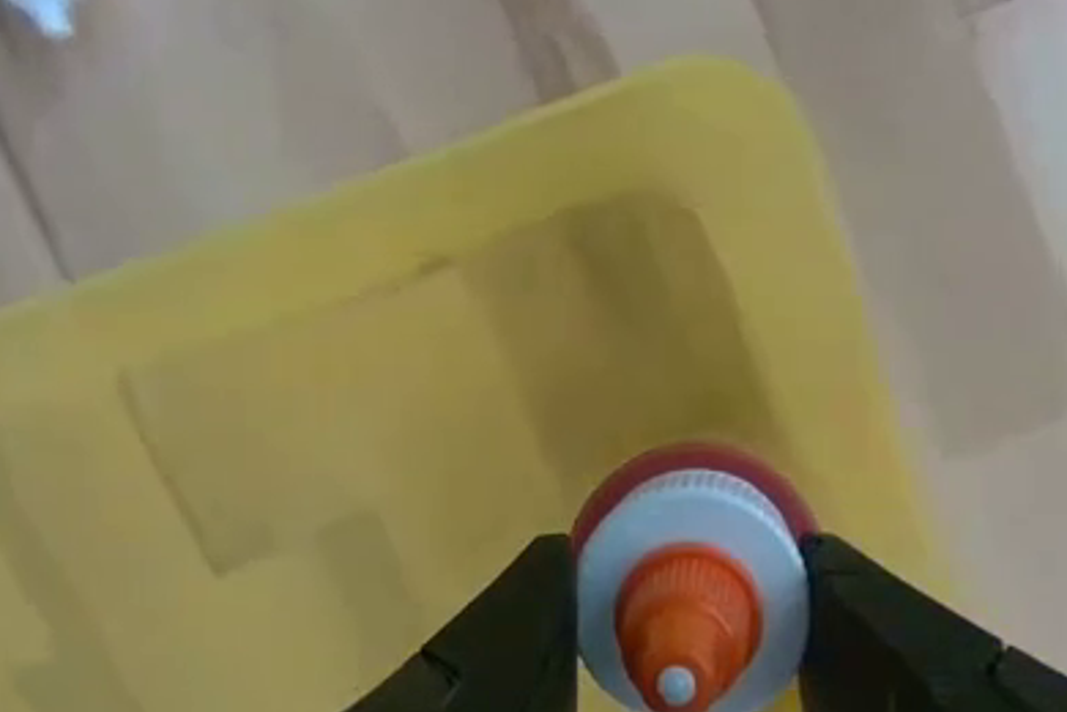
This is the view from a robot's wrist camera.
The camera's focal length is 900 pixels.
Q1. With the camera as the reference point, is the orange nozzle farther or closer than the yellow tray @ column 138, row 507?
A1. Closer.

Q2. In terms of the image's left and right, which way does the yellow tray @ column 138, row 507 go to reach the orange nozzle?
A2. Right.

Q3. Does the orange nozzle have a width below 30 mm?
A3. Yes.

